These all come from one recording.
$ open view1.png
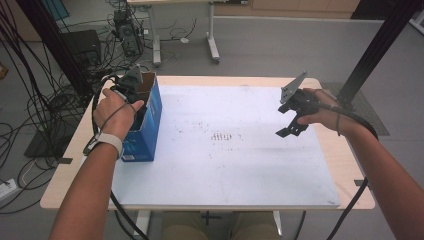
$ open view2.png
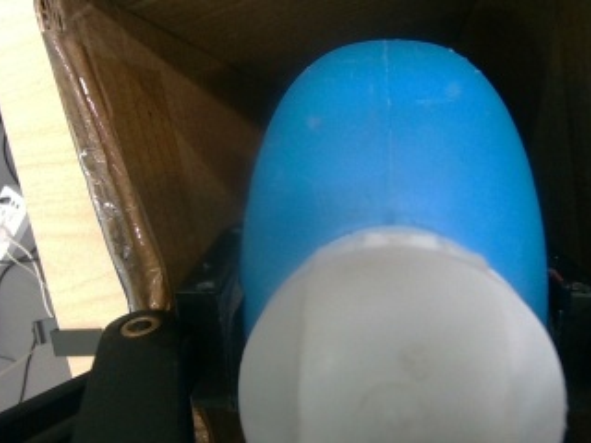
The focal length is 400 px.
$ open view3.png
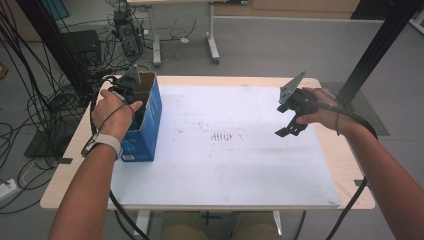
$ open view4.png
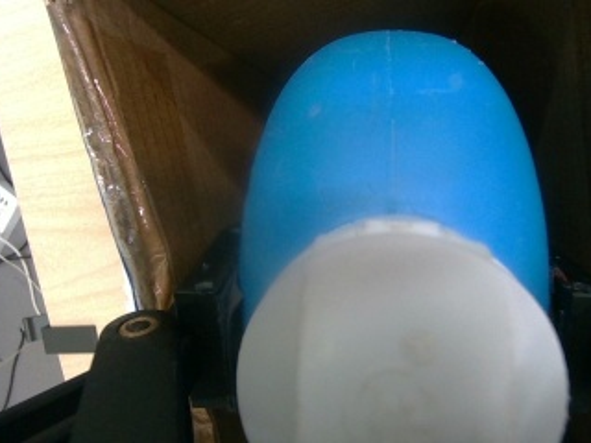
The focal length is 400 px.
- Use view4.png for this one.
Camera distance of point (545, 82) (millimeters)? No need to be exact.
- Estimated at 97 mm.
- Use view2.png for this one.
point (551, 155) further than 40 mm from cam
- Yes.
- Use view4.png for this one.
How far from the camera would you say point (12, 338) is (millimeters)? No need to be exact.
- Approximately 1167 mm.
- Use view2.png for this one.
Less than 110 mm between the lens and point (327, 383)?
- Yes.
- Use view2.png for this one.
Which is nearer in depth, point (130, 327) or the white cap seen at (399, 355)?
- Should be the white cap seen at (399, 355).
